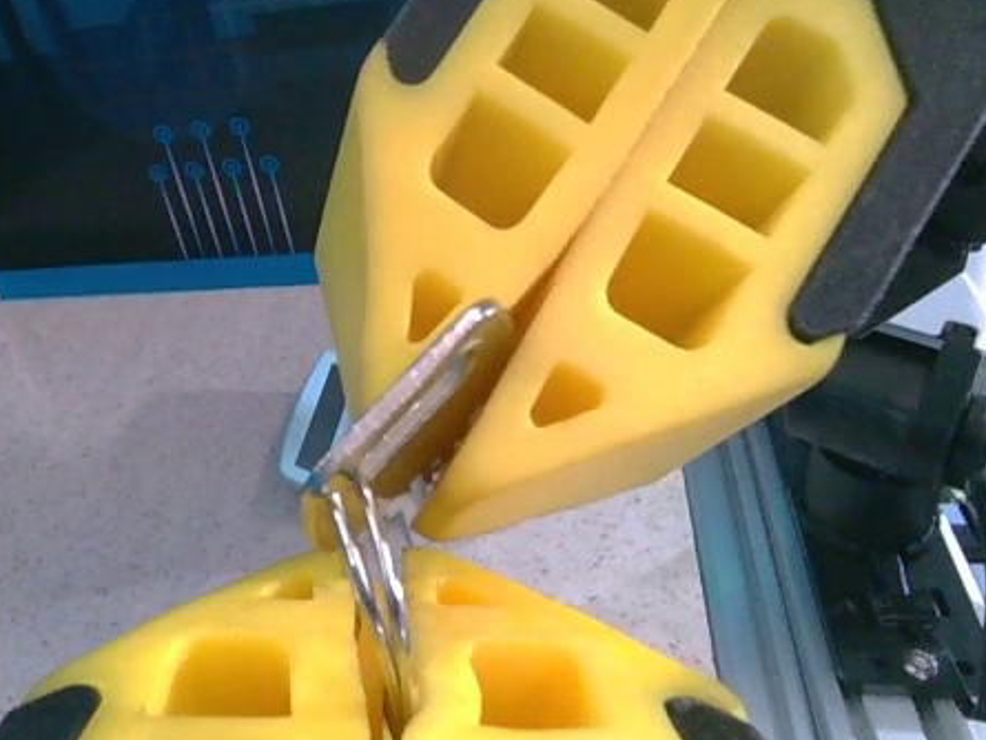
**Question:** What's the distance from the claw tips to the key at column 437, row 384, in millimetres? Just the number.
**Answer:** 32

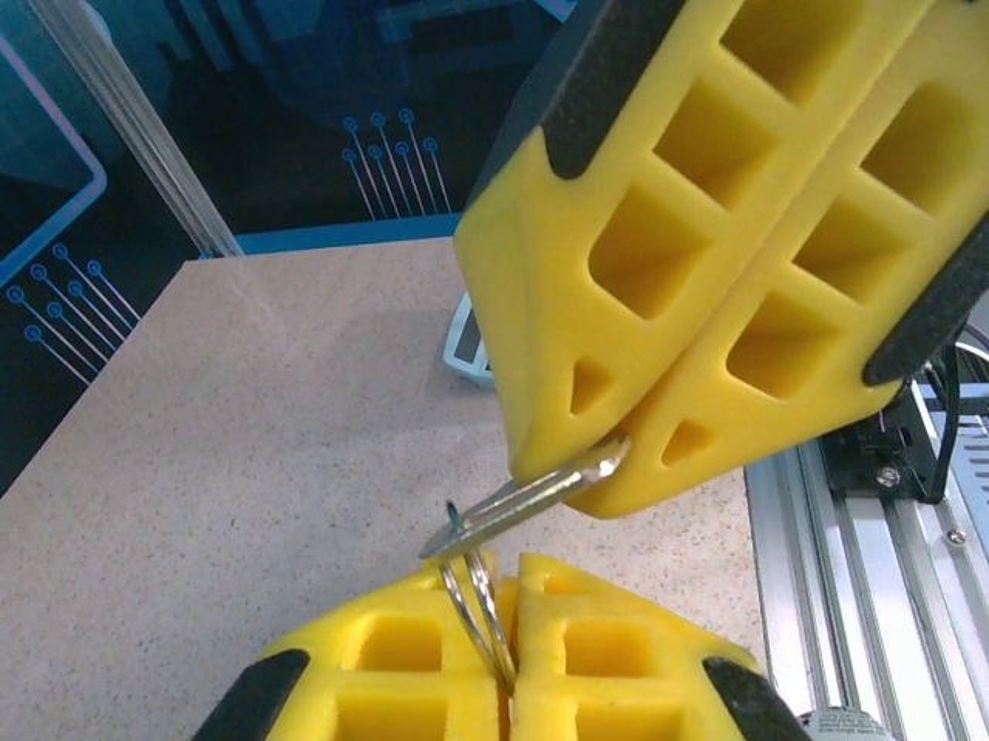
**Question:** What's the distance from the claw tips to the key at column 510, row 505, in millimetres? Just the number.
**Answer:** 30

